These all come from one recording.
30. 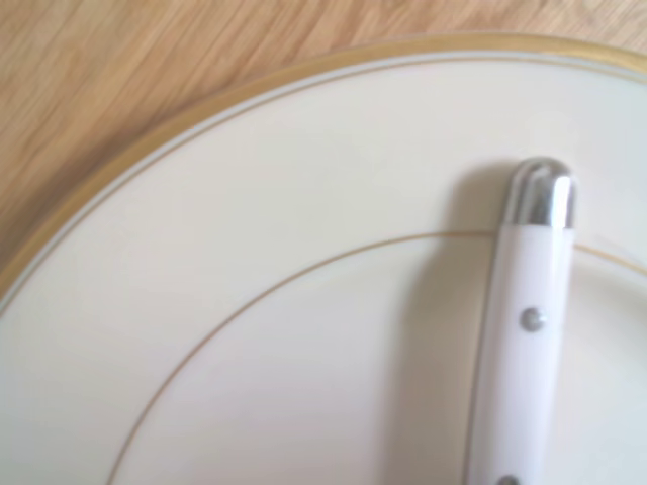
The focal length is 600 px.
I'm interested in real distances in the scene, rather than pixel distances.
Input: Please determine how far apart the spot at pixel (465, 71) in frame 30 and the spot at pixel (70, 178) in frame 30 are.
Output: 98 mm.
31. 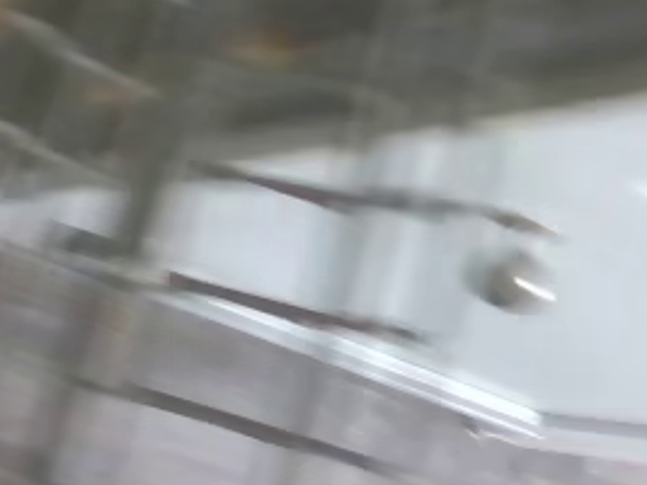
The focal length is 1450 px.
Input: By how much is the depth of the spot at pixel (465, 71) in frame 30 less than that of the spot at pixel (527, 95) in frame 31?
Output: 341 mm.
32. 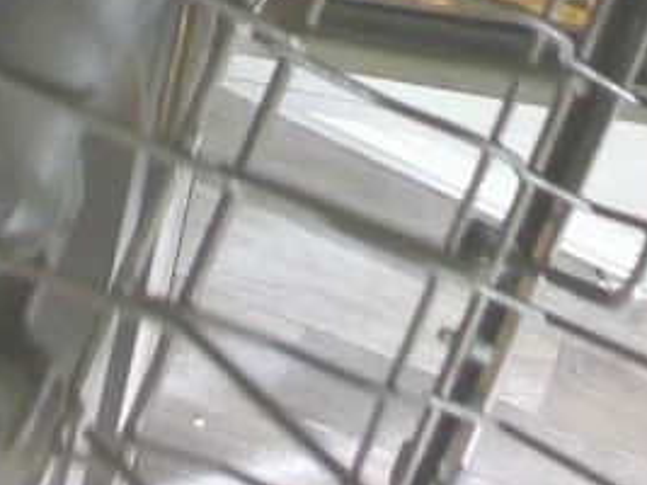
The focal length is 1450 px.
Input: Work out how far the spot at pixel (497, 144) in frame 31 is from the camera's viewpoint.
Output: 517 mm.
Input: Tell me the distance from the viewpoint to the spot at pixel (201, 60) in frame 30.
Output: 149 mm.
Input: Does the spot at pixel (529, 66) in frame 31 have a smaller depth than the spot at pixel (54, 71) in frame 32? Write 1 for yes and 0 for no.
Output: 0
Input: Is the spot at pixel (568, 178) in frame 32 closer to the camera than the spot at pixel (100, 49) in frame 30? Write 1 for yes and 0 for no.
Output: 0
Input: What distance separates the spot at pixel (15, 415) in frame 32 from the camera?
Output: 294 mm.
